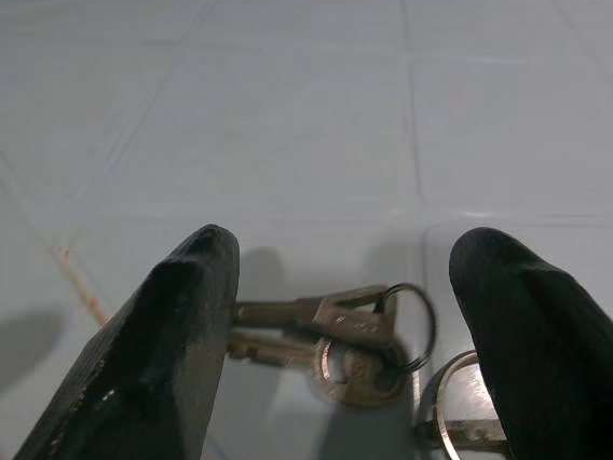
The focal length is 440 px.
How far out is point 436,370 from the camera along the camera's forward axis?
0.12 meters

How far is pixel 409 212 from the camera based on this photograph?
145 millimetres

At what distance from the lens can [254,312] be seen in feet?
0.38

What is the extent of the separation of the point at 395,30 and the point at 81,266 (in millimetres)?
192

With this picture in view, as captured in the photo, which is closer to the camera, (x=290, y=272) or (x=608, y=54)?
(x=290, y=272)

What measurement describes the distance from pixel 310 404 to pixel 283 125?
0.10 m

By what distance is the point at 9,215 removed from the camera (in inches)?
5.24

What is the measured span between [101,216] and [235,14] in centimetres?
13.9

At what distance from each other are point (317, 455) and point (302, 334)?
0.03 meters

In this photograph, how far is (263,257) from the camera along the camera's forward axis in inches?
5.03

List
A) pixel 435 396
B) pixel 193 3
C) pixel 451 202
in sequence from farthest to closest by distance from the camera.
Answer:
1. pixel 193 3
2. pixel 451 202
3. pixel 435 396

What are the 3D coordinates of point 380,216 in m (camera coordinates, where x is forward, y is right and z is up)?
(0.143, 0.024, 0.004)

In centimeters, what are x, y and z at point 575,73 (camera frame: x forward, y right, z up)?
(22.2, 13.8, 8.0)

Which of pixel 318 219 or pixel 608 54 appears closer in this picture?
pixel 318 219

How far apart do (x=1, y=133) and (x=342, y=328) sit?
5.31 inches

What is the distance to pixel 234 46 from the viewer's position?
0.20 metres

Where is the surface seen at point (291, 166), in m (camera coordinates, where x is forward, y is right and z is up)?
(0.153, -0.005, 0.022)

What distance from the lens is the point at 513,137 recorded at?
17.9 cm

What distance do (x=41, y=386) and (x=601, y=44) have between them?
1.008ft

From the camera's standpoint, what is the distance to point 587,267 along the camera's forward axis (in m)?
0.14

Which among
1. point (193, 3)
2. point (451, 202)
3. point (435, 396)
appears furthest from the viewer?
point (193, 3)

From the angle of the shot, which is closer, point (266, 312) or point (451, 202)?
point (266, 312)

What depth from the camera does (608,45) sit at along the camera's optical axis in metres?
0.25
